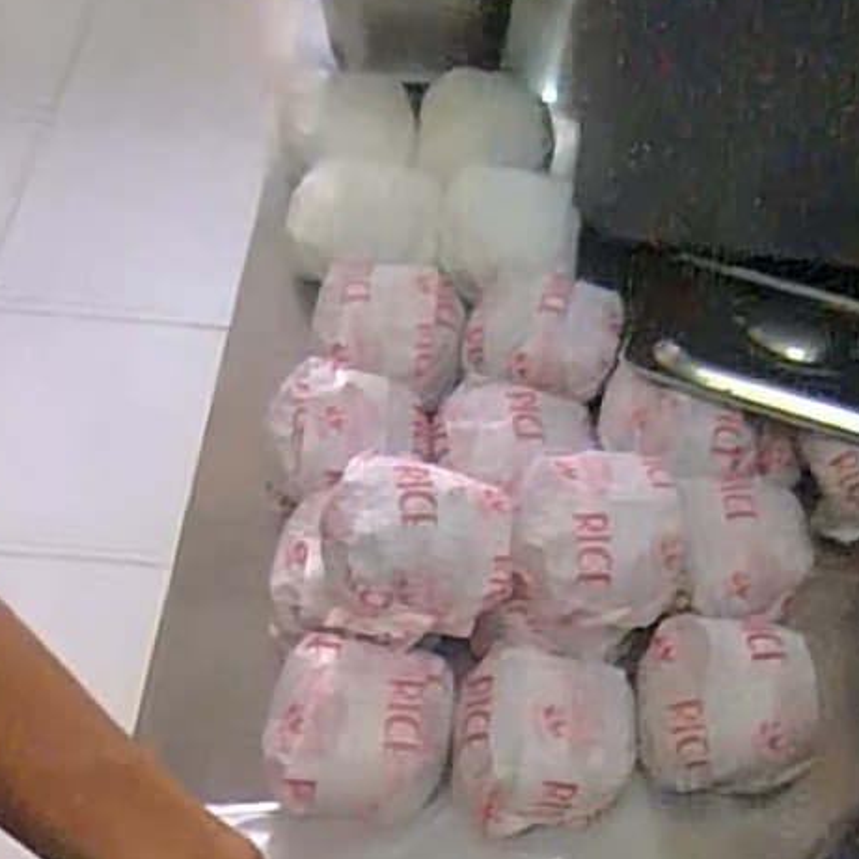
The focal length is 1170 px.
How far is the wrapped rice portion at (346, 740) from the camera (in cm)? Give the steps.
Edges: (264, 728), (452, 728)
Physical size ~ 8.6 cm
Size in the image = 452 - 264 = 188 px
Distance = focal length * physical size / size in the image = 1170 * 8.6 / 188 = 53.5 cm
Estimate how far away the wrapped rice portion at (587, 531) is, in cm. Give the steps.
Edges: (597, 449), (597, 629)
Physical size ~ 8.4 cm
Size in the image = 629 - 449 = 180 px
Distance = focal length * physical size / size in the image = 1170 * 8.4 / 180 = 54.6 cm
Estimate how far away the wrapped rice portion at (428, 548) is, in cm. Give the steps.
Edges: (321, 547), (511, 547)
Physical size ~ 8.8 cm
Size in the image = 511 - 321 = 190 px
Distance = focal length * physical size / size in the image = 1170 * 8.8 / 190 = 54.2 cm
